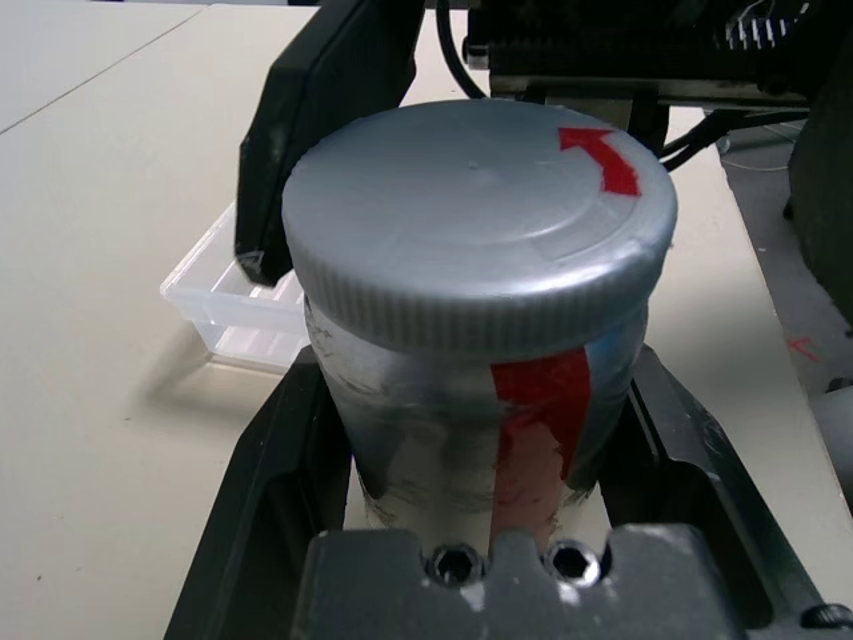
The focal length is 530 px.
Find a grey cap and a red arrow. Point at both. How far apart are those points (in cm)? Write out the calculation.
Grey cap: at (496, 230), depth ≈ 6.3 cm
Red arrow: at (620, 176), depth ≈ 7.1 cm
Difference across the image ≈ 2.0 cm
Depth difference = 7.1 − 6.3 = 0.8 cm
Total distance = √(difference across the image² + depth difference²) = √(2.0² + 0.8²) = 2.2 cm
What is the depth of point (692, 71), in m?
0.116
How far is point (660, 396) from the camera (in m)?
0.085
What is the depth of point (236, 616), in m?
0.063
